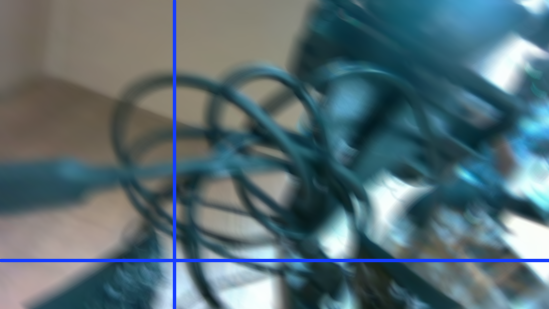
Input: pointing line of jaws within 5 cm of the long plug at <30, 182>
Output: nope
